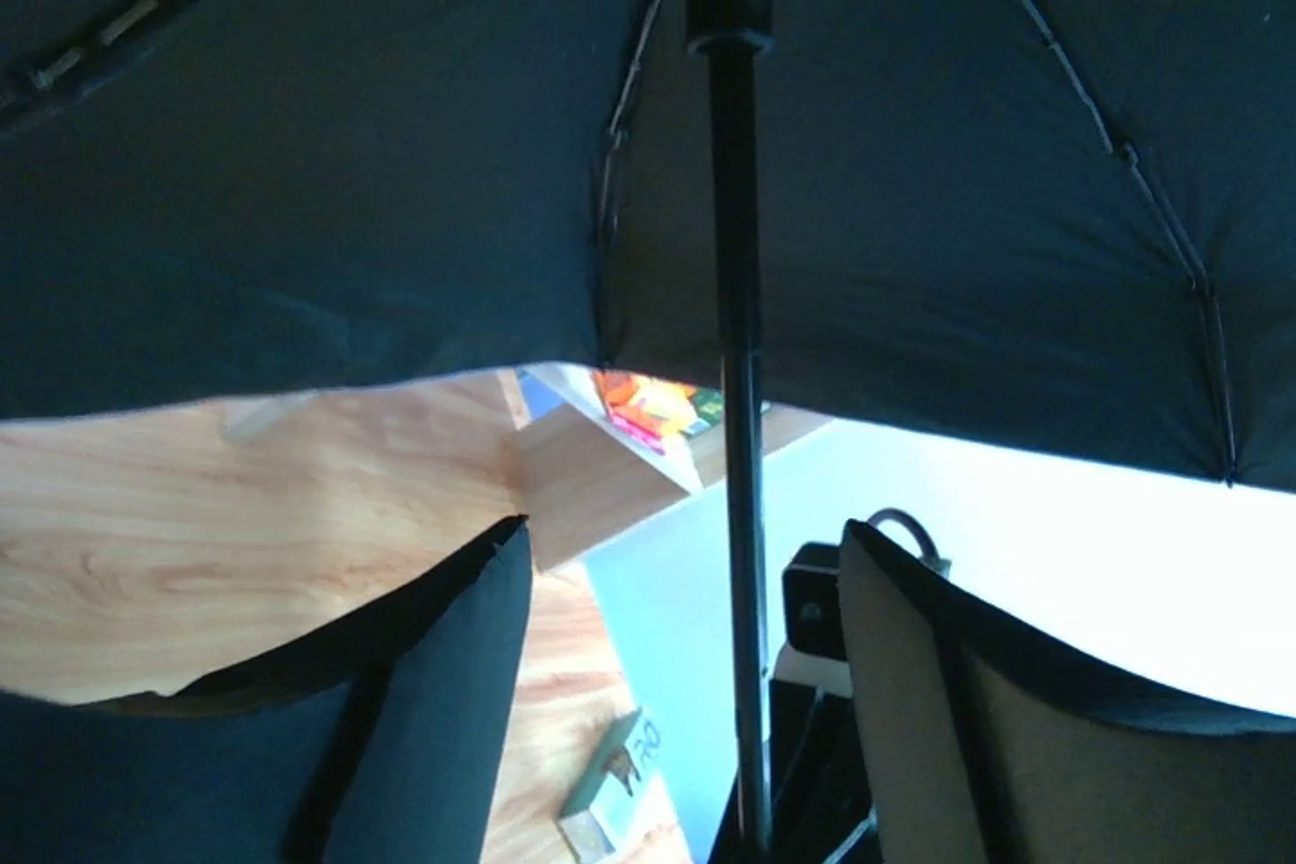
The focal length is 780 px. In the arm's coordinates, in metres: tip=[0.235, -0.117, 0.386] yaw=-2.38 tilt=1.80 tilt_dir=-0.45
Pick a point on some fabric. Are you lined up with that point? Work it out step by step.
Fabric: at (58, 783)
Where the gripper would land if lowered vertically: left of the image
Offset right in the image ≈ -0.058 m (as if seen from straight overhead; perspective puts the point's pixel right of the landing spot)
Offset up in the image ≈ -0.097 m
Image right, in the arm's axes = (cos(yaw), sin(yaw)) = (cos(-2.38), sin(-2.38)) = (-0.724, -0.690)
Image up, in the arm's axes = (-sin(yaw), cos(yaw)) = (0.690, -0.724)
Move = offset right * image right + offset up * image up = -0.058 * (-0.724, -0.690) + (-0.097) * (0.690, -0.724) = (-0.025, 0.110) m
Goal = tip + move = (0.235, -0.117) + (-0.025, 0.110) = (0.210, -0.007) m
Length of the move = sqrt((-0.025)^2 + 0.110^2) = 0.113 m
Lined up (within 0.02 m)? 0.113 >= 0.02, so no
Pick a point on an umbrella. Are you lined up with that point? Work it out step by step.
Umbrella: at (1098, 265)
Where the gripper would land if lowered vertically: left of the image
Offset right in the image ≈ 0.100 m
Offset up in the image ≈ 0.212 m
Image right, in the arm's axes = (cos(yaw), sin(yaw)) = (cos(-2.38), sin(-2.38)) = (-0.724, -0.690)
Image up, in the arm's axes = (-sin(yaw), cos(yaw)) = (0.690, -0.724)
Move = offset right * image right + offset up * image up = 0.100 * (-0.724, -0.690) + 0.212 * (0.690, -0.724) = (0.074, -0.222) m
Goal = tip + move = (0.235, -0.117) + (0.074, -0.222) = (0.309, -0.339) m
Length of the move = sqrt(0.074^2 + (-0.222)^2) = 0.234 m
Lined up (within 0.02 m)? 0.234 >= 0.02, so no
